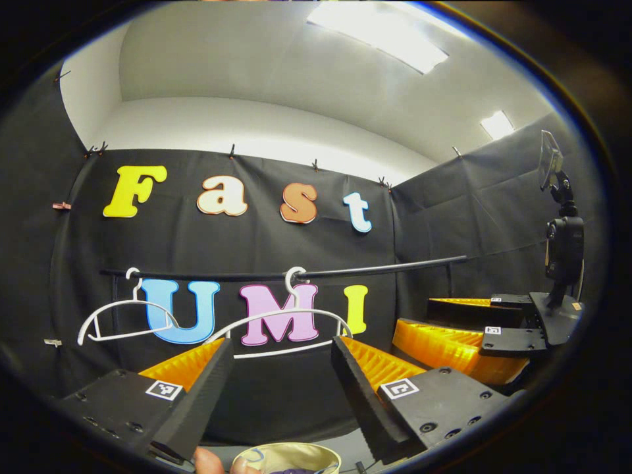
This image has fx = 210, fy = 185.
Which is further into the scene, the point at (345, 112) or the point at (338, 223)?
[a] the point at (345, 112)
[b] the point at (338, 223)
[a] the point at (345, 112)

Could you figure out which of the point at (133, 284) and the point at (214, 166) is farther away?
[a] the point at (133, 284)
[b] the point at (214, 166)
[b] the point at (214, 166)

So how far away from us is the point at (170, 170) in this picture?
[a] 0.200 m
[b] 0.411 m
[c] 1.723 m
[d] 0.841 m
[d] 0.841 m

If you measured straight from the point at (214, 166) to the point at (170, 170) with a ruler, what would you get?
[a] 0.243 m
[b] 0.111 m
[a] 0.243 m

